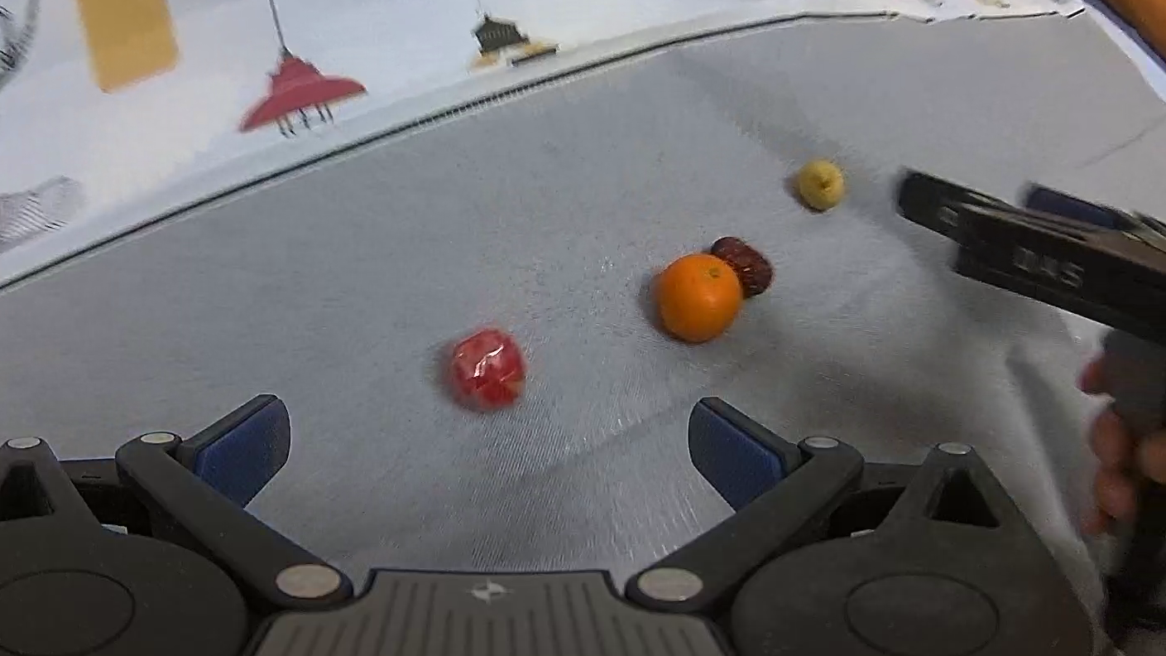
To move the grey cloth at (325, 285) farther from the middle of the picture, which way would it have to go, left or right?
left
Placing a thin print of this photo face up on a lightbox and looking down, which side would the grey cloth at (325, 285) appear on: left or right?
left
